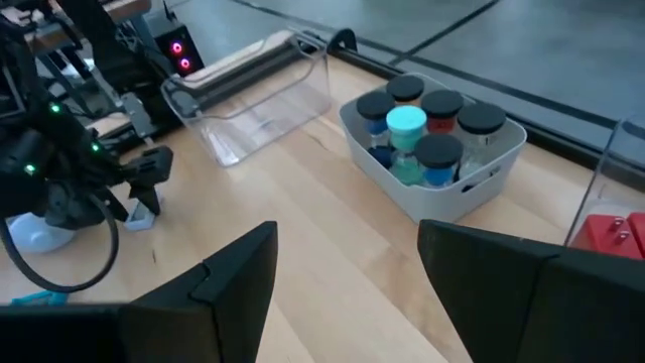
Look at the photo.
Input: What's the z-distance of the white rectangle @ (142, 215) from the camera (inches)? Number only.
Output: 18.8
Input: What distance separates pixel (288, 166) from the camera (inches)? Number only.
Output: 19.8
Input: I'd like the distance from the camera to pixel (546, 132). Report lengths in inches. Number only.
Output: 16.6
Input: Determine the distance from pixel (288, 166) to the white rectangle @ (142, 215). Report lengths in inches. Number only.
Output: 8.8
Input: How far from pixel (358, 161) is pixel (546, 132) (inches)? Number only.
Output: 9.7
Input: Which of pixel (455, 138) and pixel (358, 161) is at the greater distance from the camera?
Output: pixel (358, 161)
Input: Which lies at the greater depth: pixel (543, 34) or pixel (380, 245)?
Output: pixel (543, 34)
